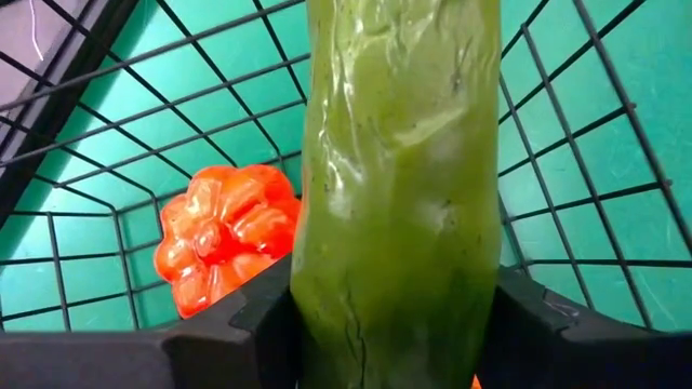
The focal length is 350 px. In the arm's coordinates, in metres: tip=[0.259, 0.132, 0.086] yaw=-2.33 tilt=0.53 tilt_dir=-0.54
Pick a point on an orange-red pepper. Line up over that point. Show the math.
Orange-red pepper: at (222, 249)
Where the gripper would land: (381, 259)
Offset right in the image ≈ -0.069 m
Offset up in the image ≈ 0.004 m
Image right, in the arm's axes = (cos(yaw), sin(yaw)) = (cos(-2.33), sin(-2.33)) = (-0.688, -0.725)
Image up, in the arm's axes = (-sin(yaw), cos(yaw)) = (0.725, -0.688)
Move = offset right × image right + offset up × image up = -0.069 × (-0.688, -0.725) + 0.004 × (0.725, -0.688) = (0.050, 0.047) m
Target = tip + move = (0.259, 0.132) + (0.050, 0.047) = (0.309, 0.179) m
Length of the move = √(0.050² + 0.047²) = 0.069 m
Lined up before the move (within 0.02 m)? 0.069 ≥ 0.02, so no
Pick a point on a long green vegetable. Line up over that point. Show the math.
Long green vegetable: at (395, 205)
Where the gripper would land: (381, 259)
Offset right in the image ≈ 0.005 m
Offset up in the image ≈ 0.010 m
Image right, in the arm's axes = (cos(yaw), sin(yaw)) = (cos(-2.33), sin(-2.33)) = (-0.688, -0.725)
Image up, in the arm's axes = (-sin(yaw), cos(yaw)) = (0.725, -0.688)
Move = offset right × image right + offset up × image up = 0.005 × (-0.688, -0.725) + 0.010 × (0.725, -0.688) = (0.004, -0.011) m
Target = tip + move = (0.259, 0.132) + (0.004, -0.011) = (0.263, 0.121) m
Length of the move = √(0.004² + (-0.011)²) = 0.012 m
Lined up before the move (within 0.02 m)? 0.012 < 0.02, so yes
